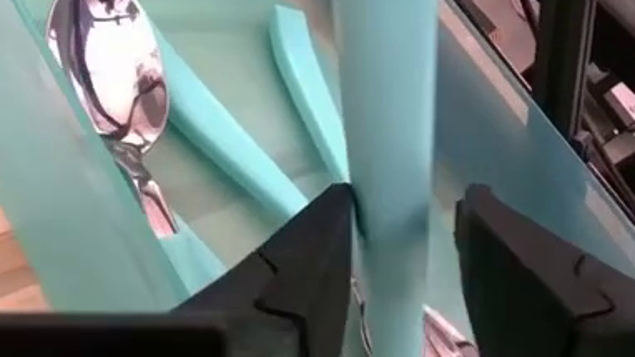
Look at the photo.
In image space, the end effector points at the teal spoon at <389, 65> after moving up.
